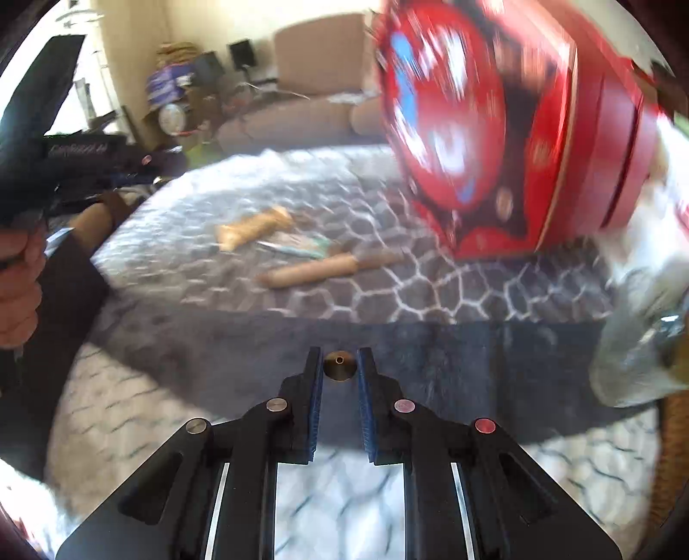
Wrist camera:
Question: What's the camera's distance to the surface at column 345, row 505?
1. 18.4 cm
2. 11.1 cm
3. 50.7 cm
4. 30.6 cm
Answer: 2. 11.1 cm

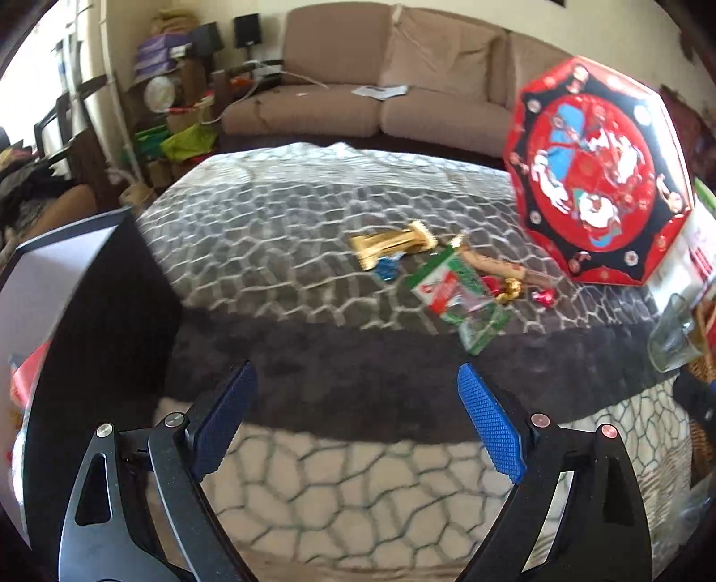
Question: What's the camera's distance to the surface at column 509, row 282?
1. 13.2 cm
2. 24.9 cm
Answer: 2. 24.9 cm

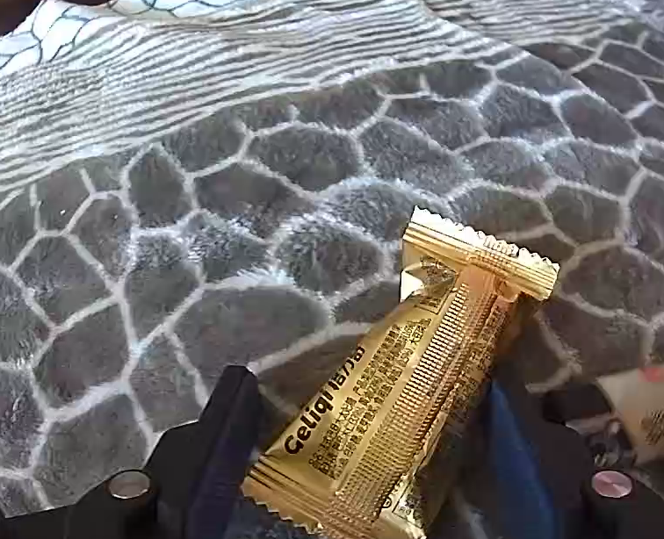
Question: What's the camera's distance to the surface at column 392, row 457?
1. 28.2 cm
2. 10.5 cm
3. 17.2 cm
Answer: 2. 10.5 cm

